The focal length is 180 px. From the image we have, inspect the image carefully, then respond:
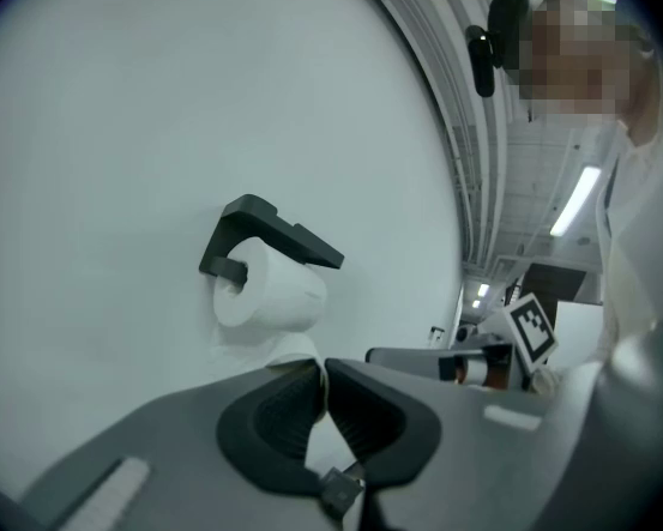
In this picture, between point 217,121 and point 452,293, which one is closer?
point 217,121

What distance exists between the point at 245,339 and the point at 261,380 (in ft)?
0.746

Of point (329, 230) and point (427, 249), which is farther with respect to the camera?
point (427, 249)

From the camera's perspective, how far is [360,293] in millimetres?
482

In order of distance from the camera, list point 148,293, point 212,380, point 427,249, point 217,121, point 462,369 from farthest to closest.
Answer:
1. point 427,249
2. point 212,380
3. point 217,121
4. point 148,293
5. point 462,369

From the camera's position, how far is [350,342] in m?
0.485

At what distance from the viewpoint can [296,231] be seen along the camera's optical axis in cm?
19.9

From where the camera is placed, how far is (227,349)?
23.4cm

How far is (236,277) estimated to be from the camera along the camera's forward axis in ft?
0.549

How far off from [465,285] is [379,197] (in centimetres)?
529.8

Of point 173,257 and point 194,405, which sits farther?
point 173,257

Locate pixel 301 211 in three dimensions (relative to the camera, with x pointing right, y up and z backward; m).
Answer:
(-0.052, 0.096, -0.310)

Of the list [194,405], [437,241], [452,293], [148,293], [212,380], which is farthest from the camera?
[452,293]

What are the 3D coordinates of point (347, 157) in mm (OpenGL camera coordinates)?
(39, 249, -384)

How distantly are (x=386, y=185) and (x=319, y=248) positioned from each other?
1.388 ft

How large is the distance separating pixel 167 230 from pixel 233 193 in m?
0.100

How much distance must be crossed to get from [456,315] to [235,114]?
4858 mm

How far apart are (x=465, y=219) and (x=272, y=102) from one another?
2917mm

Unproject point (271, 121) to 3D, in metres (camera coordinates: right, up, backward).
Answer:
(-0.093, 0.237, -0.241)

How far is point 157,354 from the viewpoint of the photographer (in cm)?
15.9

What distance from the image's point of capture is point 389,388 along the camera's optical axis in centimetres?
6.5

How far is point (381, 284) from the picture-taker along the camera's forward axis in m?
0.572

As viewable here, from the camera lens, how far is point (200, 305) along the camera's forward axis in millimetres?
203
